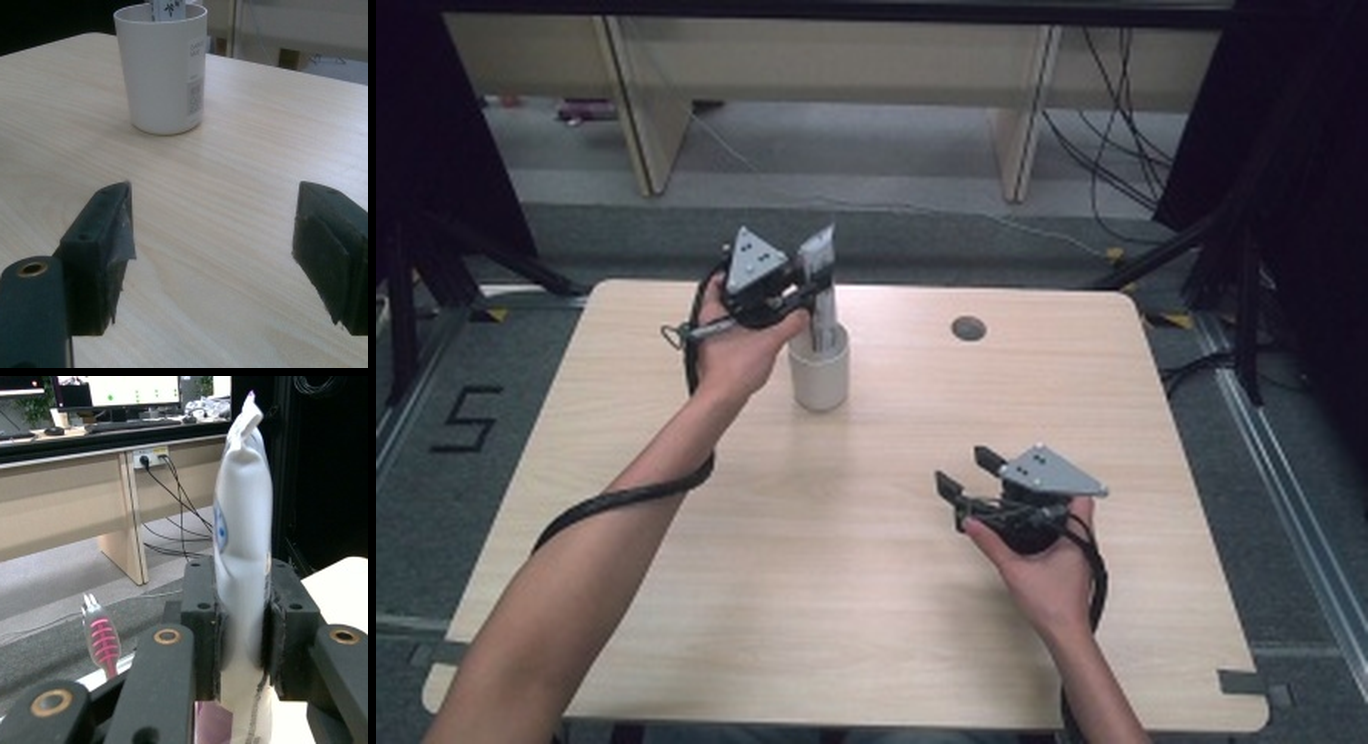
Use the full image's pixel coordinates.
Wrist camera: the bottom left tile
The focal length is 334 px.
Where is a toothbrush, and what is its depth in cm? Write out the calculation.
Position in the image: (103, 639)
Edge pixels: (86, 639), (115, 632)
Apparent size = √((115 − 86)² + (639 − 632)²) = 30 px
Actual size ≈ 1.2 cm
Depth = focal length × actual size ÷ apparent size = 334 × 1.2 ÷ 30 = 13.4 cm
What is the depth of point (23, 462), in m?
0.804
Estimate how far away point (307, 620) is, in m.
0.077
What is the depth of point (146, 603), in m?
1.607
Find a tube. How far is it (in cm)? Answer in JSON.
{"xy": [242, 520], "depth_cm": 7.5}
